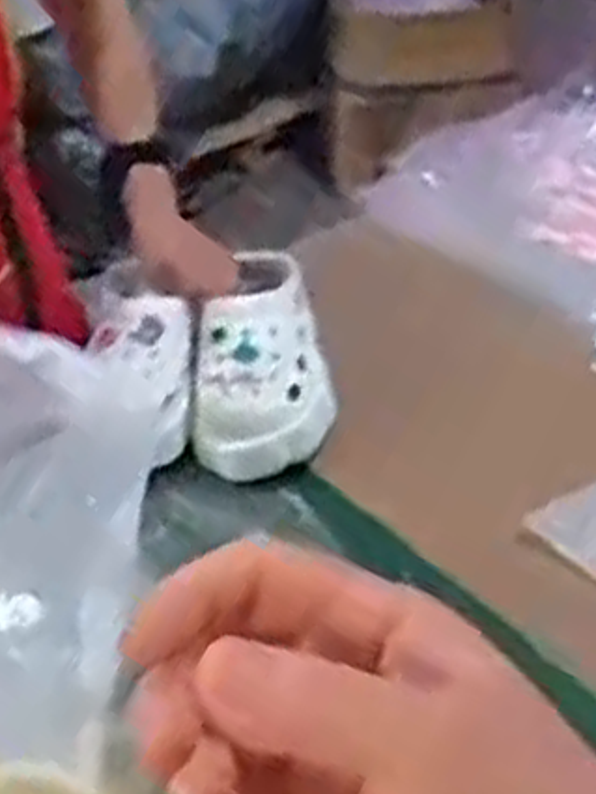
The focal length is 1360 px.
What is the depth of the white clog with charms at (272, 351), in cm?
123.8
